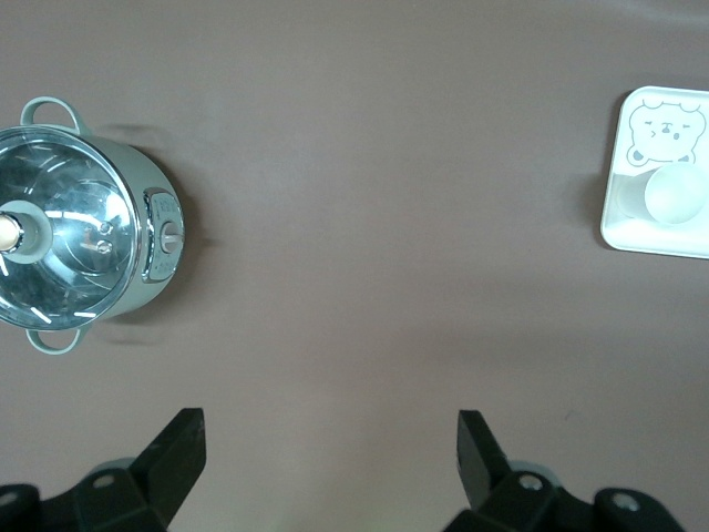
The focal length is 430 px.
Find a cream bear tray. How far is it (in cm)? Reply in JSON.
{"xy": [656, 211], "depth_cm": 51.6}
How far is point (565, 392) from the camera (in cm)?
63.7
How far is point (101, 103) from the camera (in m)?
0.611
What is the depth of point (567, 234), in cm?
60.9
